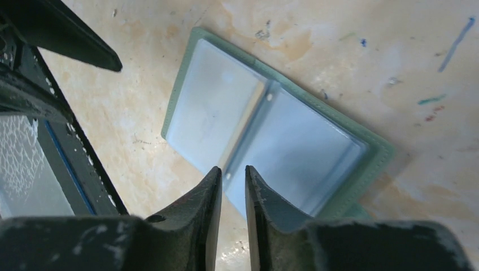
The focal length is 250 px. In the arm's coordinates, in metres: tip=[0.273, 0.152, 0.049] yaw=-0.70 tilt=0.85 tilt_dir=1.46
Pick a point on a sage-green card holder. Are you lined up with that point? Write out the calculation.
Sage-green card holder: at (245, 119)
Spot straight below the gripper: (257, 158)
Gap right in the image: about -0.009 m
Gap up in the image: about 0.028 m
Image right, in the arm's axes = (cos(yaw), sin(yaw)) = (cos(-0.70), sin(-0.70)) = (0.765, -0.644)
Image up, in the arm's axes = (-sin(yaw), cos(yaw)) = (0.644, 0.765)
Move = gap right * image right + gap up * image up = -0.009 * (0.765, -0.644) + 0.028 * (0.644, 0.765) = (0.011, 0.027) m
New position = tip + move = (0.273, 0.152) + (0.011, 0.027) = (0.284, 0.179) m
Distance to move = sqrt(0.011^2 + 0.027^2) = 0.029 m
Lined up (within 0.02 m)? 0.029 >= 0.02, so no
